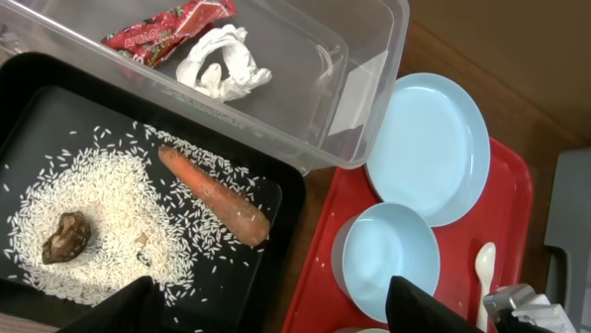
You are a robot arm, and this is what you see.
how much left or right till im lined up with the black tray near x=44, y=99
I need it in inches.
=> That's 8.1 in left.
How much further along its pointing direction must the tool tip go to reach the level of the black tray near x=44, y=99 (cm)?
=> The black tray near x=44, y=99 is 21.4 cm ahead.
